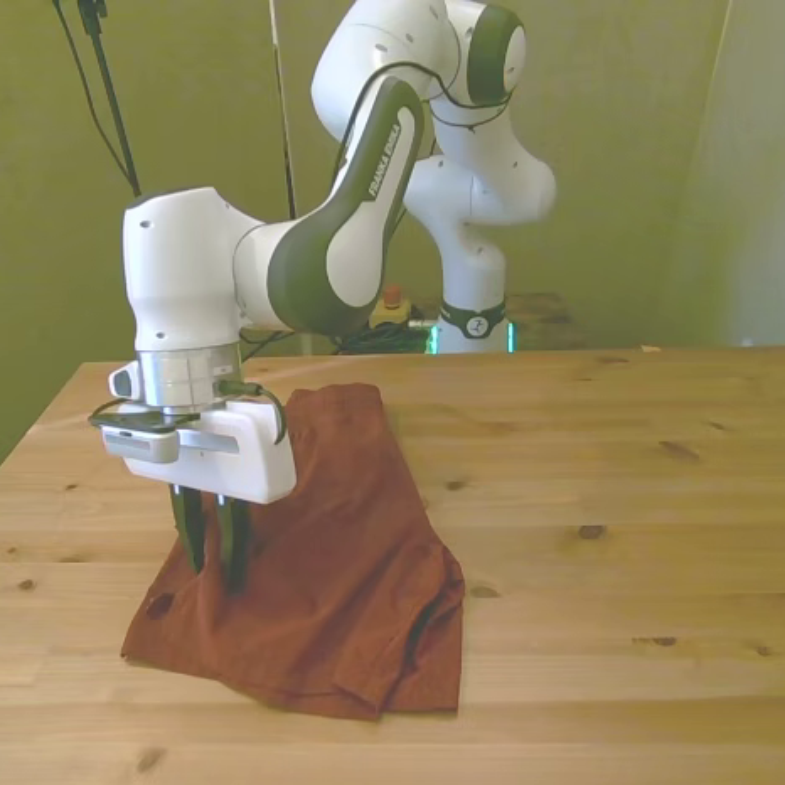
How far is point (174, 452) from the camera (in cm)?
58.6
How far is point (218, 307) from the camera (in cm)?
54.1
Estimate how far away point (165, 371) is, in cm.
53.3
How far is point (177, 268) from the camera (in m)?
0.515
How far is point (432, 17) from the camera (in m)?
0.676
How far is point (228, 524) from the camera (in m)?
0.573
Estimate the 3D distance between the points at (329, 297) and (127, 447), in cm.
26.1
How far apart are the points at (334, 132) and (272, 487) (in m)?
0.364
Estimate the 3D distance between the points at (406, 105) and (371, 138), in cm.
6.5
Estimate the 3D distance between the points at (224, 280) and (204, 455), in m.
0.148
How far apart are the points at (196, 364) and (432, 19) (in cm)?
43.9
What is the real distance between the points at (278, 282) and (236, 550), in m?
0.241
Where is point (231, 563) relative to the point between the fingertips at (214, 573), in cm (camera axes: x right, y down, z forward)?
2.2, -1.6, -2.8
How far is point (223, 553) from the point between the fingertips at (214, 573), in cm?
4.5
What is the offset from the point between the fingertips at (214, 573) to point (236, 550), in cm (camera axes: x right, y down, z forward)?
2.6, -2.8, -2.7
